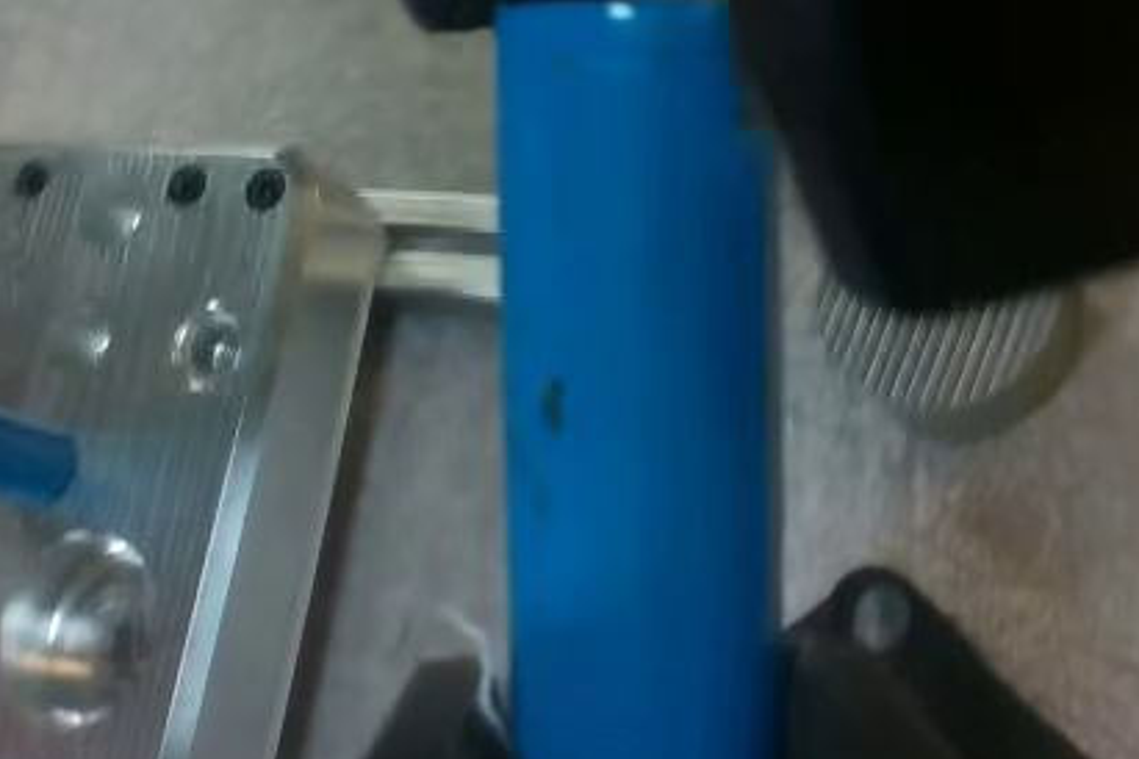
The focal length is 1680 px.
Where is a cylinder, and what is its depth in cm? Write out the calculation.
Location: (636, 469)
Endpoints: (509, 445), (778, 438)
Apparent size = √((778 − 509)² + (445 − 438)²) = 269 px
True size ≈ 1.4 cm
Distance from the camera = focal length × true size ÷ apparent size = 1680 × 1.4 ÷ 269 = 8.7 cm
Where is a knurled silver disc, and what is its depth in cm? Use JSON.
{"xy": [943, 358], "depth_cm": 32.6}
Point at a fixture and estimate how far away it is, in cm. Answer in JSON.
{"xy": [84, 386], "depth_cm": 37.1}
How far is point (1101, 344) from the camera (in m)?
0.340
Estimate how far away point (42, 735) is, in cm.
34.9
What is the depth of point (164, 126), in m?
0.458
